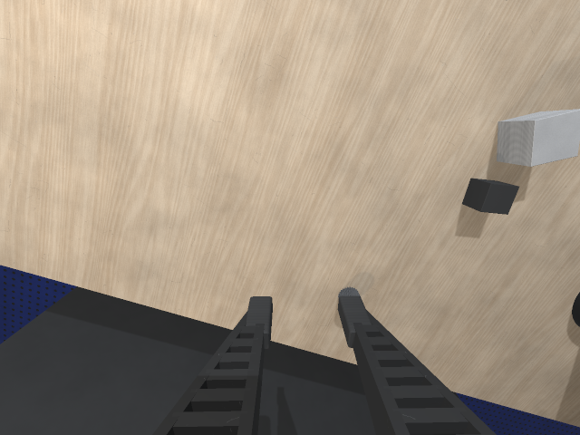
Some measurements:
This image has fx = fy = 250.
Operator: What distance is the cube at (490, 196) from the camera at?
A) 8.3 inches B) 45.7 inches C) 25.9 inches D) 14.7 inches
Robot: A
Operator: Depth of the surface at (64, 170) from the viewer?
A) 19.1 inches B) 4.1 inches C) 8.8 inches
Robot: C
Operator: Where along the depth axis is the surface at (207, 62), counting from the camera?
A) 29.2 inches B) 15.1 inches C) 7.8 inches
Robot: C
